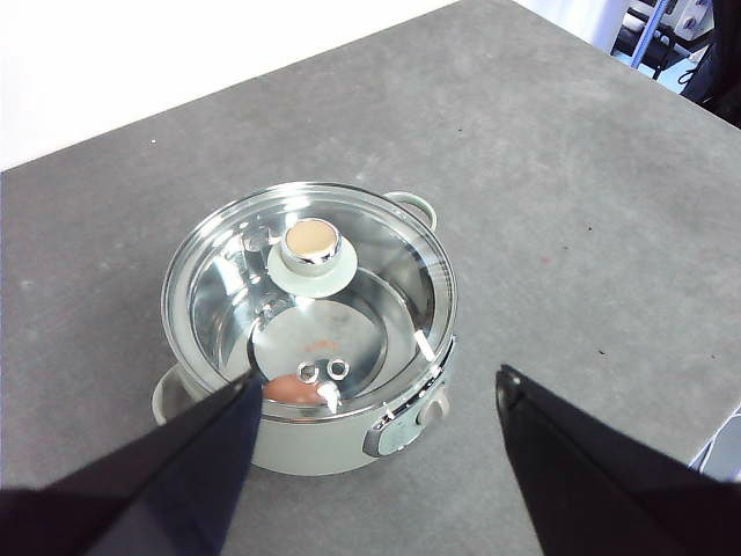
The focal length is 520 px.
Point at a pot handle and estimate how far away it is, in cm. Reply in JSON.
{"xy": [400, 197], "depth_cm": 53.3}
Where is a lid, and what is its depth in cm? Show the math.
Pixel: (315, 289)
Edges: (162, 301), (455, 301)
Size in pixels = 455 - 162 = 293 px
Real size ≈ 24.0 cm
Distance from the camera = focal length × real size / size in pixels = 520 × 24.0 / 293 = 42.6 cm
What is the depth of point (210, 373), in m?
0.389
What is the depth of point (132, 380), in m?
0.525
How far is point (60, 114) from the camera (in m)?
0.698
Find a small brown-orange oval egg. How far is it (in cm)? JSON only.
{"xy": [286, 388], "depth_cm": 42.2}
